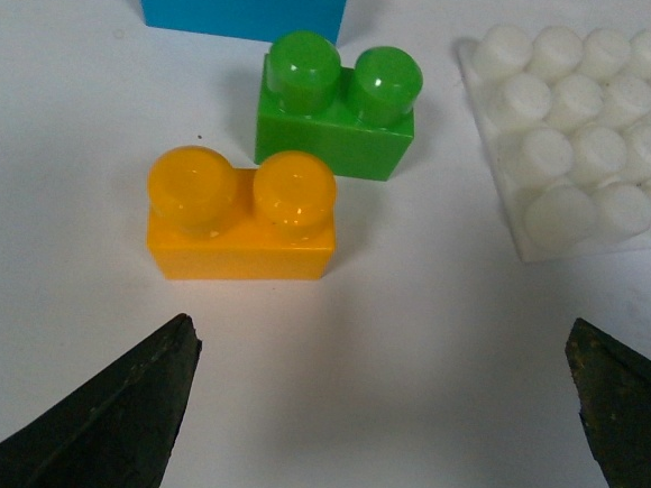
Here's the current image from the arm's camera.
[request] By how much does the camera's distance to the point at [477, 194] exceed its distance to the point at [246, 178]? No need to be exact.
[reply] Close to 0.08 m.
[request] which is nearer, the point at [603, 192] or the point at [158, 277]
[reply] The point at [158, 277] is closer.
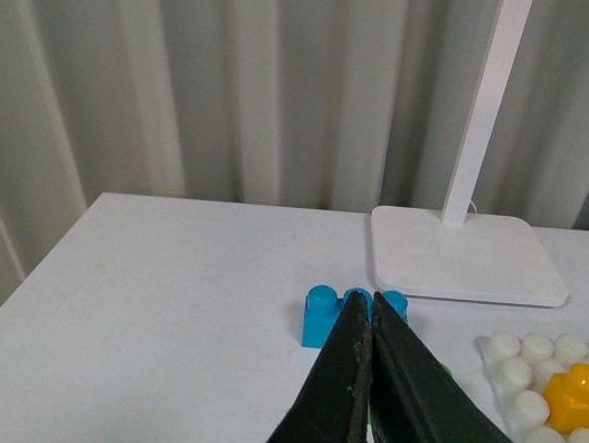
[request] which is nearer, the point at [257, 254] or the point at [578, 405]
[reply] The point at [578, 405] is closer.
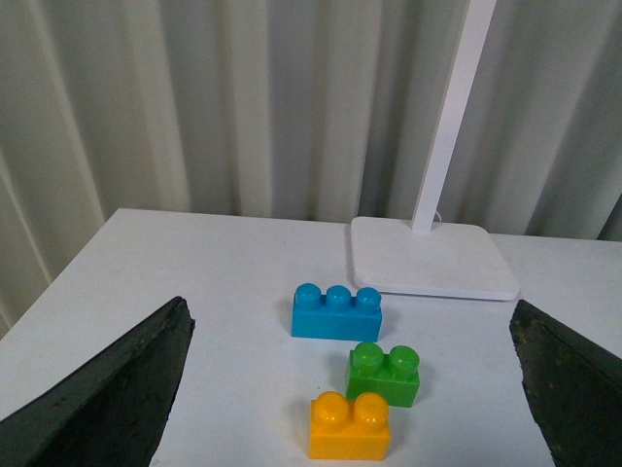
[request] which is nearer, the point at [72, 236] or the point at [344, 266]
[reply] The point at [344, 266] is closer.
